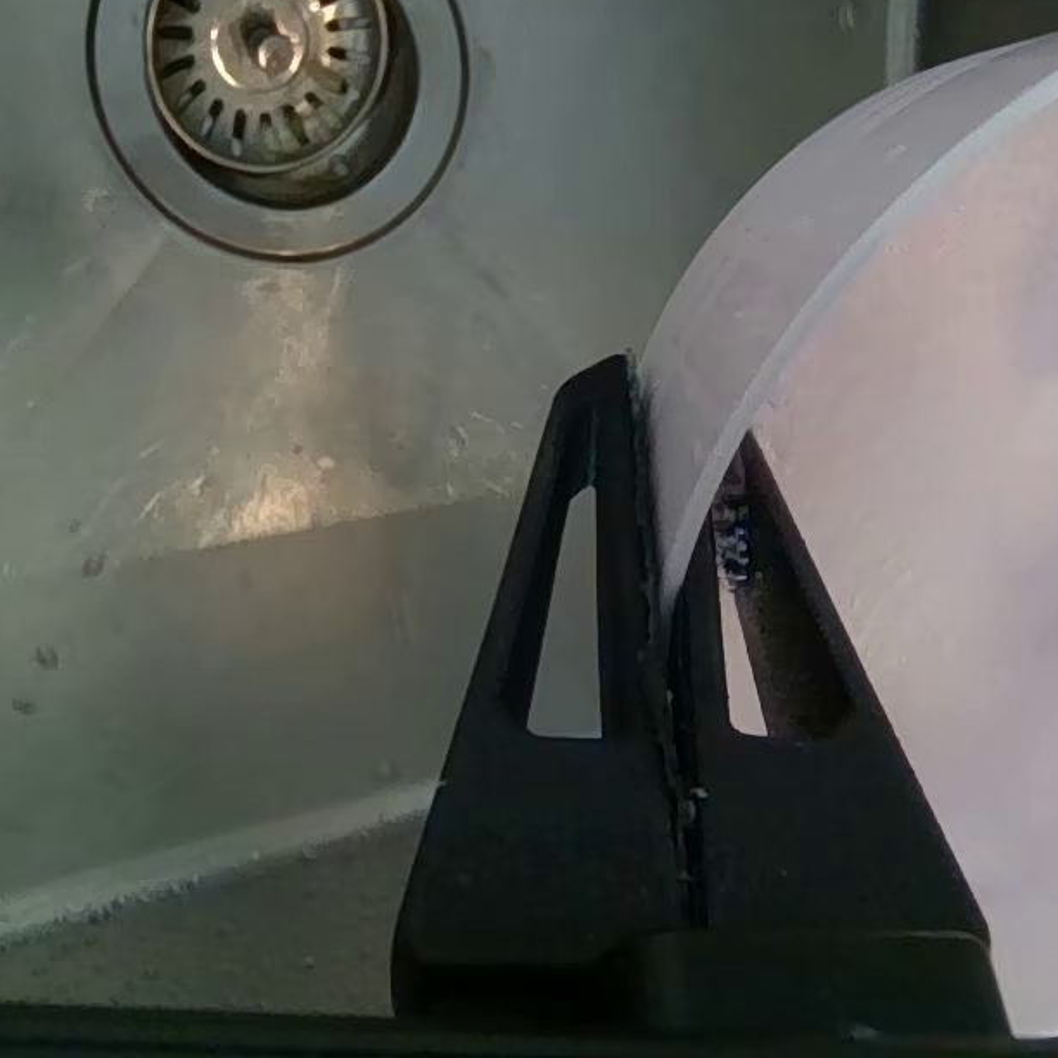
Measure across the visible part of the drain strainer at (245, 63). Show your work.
Physical size: about 11.7 cm
Edges: (90, 63), (462, 63)
Size in the image = 462 - 90 = 372 px
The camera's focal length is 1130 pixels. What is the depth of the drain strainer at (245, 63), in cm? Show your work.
Distance = focal length * physical size / size in the image = 1130 * 11.7 / 372 = 35.5 cm
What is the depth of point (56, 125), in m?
0.334
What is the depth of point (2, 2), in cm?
32.0
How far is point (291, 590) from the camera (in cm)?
38.7
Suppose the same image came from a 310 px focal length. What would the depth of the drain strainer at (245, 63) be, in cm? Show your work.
Distance = focal length * physical size / size in the image = 310 * 11.7 / 372 = 9.8 cm
